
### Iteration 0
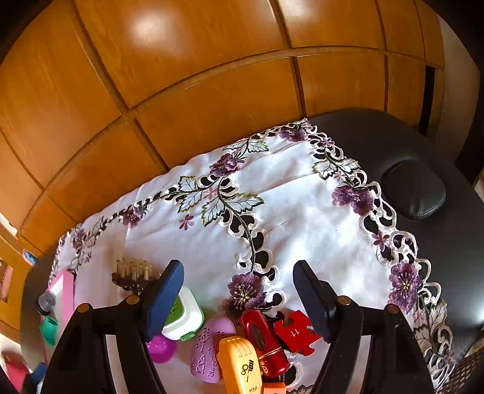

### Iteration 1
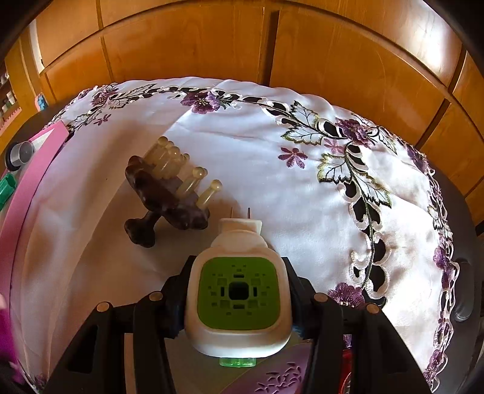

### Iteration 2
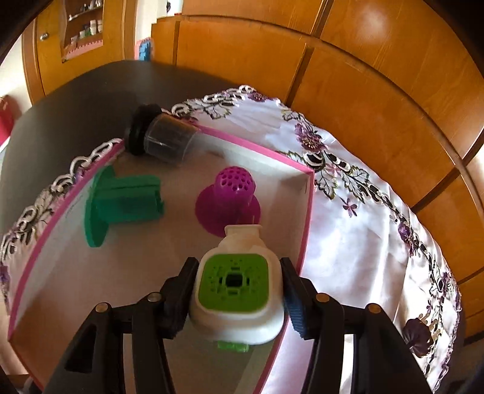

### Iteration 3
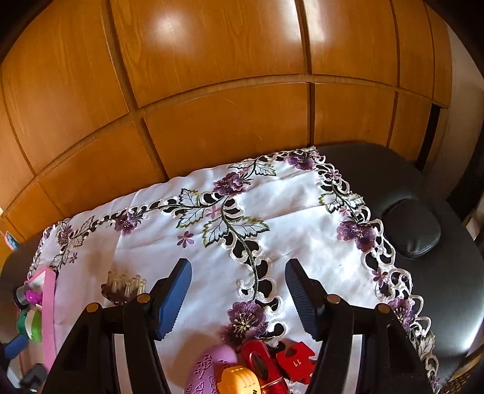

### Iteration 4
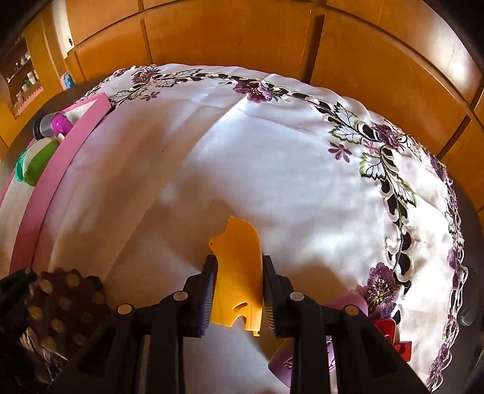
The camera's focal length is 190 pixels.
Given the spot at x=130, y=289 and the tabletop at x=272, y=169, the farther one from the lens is the tabletop at x=272, y=169.
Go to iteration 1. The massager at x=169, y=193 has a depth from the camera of 8.8 cm.
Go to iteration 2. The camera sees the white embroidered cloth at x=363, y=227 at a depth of 19.0 cm.
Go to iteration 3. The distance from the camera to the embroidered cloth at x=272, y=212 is 27.3 cm.
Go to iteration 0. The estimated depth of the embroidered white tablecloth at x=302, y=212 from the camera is 23.0 cm.
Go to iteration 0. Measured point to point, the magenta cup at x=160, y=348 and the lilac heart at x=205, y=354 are 6.5 cm apart.
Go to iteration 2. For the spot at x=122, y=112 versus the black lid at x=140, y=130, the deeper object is the spot at x=122, y=112.
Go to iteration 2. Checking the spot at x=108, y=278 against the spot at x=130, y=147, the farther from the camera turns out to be the spot at x=130, y=147.
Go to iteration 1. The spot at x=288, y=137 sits 18.1 cm from the camera.
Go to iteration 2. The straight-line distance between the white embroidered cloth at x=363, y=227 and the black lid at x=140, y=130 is 26.5 cm.
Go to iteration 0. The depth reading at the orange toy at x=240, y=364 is 11.2 cm.
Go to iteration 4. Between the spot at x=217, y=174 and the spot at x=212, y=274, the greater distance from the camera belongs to the spot at x=217, y=174.
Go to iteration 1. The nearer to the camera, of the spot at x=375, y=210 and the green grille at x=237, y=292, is the green grille at x=237, y=292.
